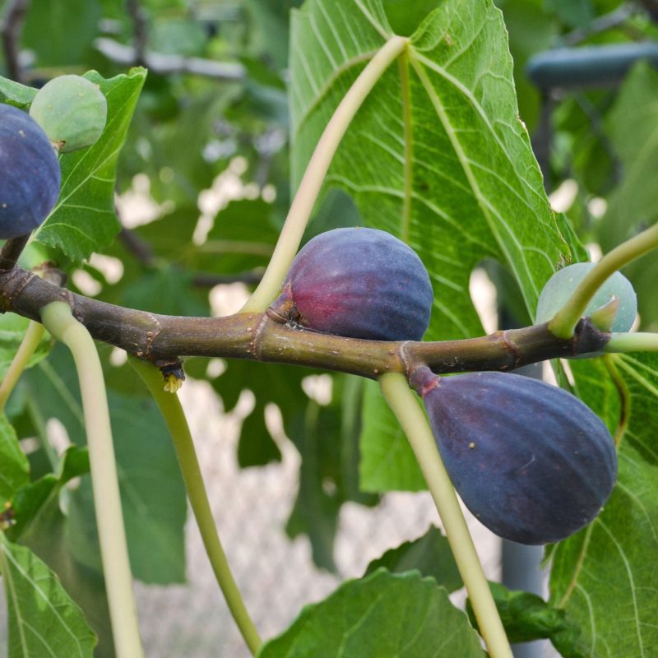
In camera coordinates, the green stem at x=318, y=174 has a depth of 41 centimeters.
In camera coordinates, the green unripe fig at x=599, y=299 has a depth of 36 centimeters.
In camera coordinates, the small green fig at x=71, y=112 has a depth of 36 centimeters.
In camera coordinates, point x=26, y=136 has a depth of 33 centimeters.
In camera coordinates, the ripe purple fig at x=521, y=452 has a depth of 33 centimeters.
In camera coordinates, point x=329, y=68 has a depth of 55 centimeters.
